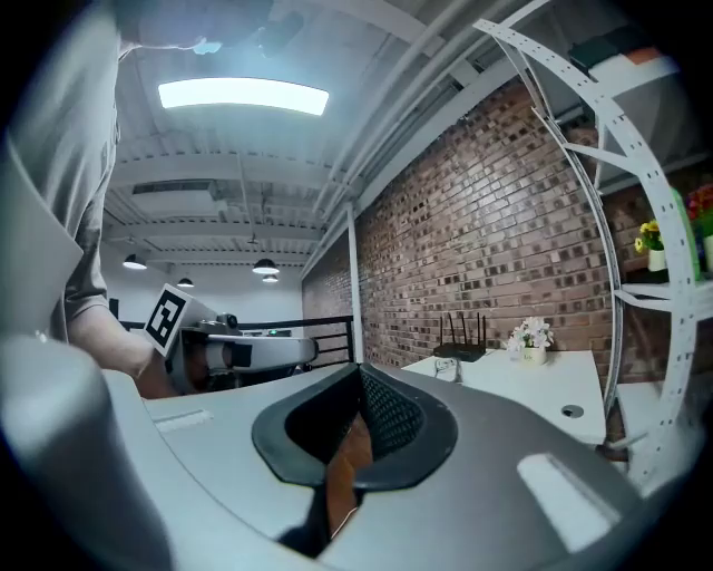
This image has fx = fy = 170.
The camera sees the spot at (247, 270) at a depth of 4.147 m.
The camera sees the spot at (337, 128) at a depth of 1.484 m.
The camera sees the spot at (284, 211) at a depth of 2.881 m.
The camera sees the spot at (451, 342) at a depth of 0.960 m.
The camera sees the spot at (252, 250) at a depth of 4.154 m.
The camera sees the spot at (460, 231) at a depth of 1.018 m.
